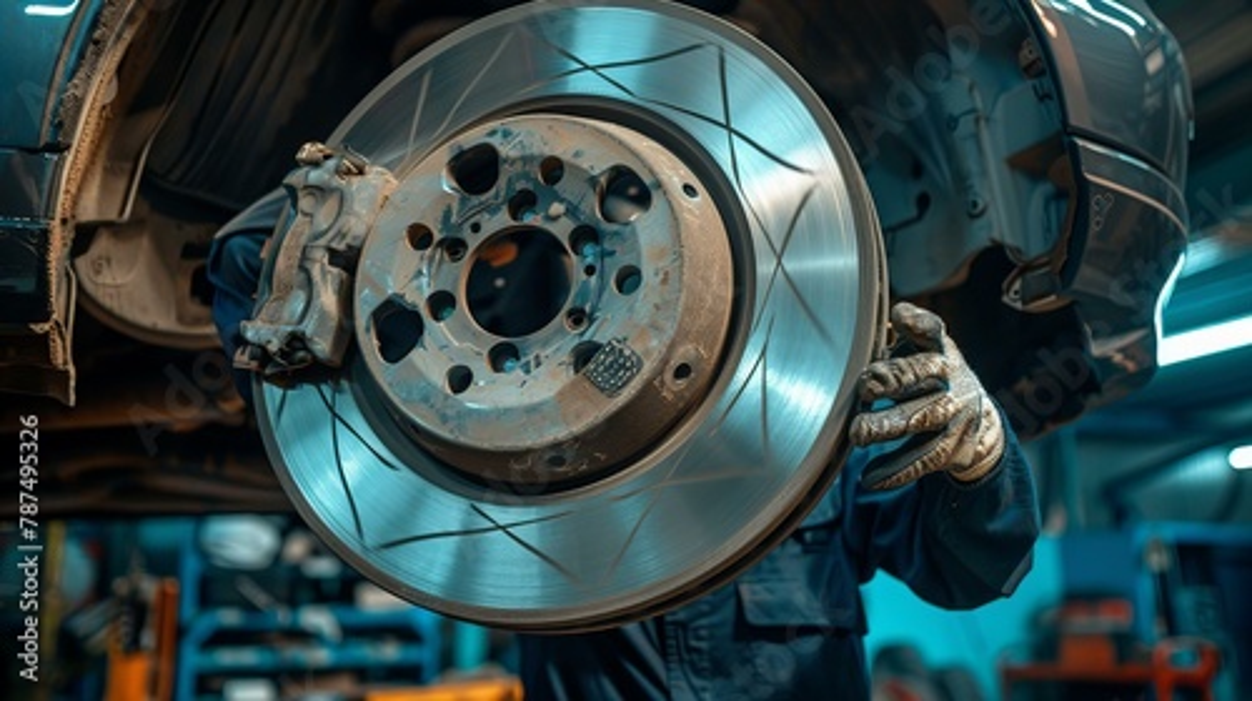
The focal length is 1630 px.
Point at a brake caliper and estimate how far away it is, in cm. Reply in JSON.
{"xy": [314, 264], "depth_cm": 99.1}
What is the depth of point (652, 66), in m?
0.975
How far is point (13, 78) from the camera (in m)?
1.038
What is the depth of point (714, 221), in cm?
94.3
